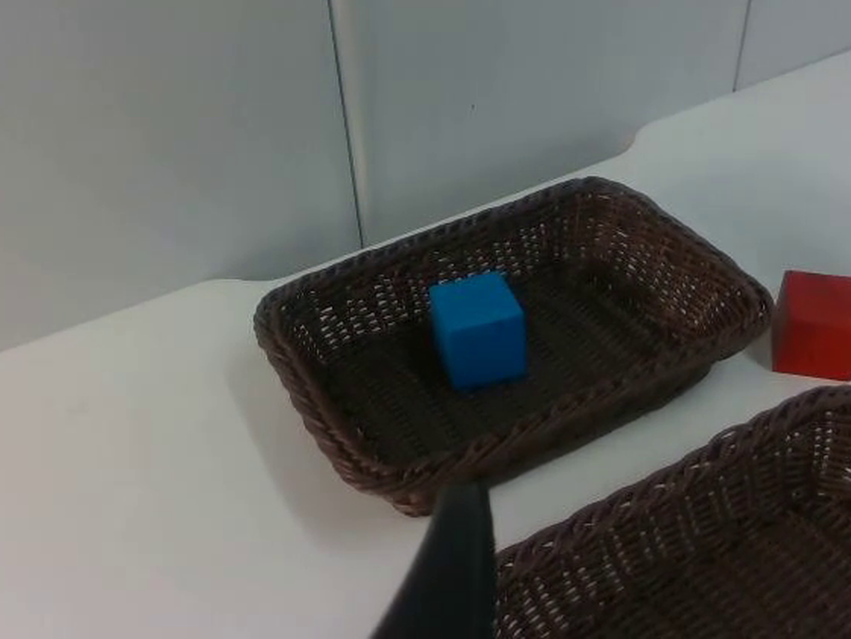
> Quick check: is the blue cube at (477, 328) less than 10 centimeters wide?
yes
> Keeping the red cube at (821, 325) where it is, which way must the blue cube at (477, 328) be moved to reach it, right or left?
right
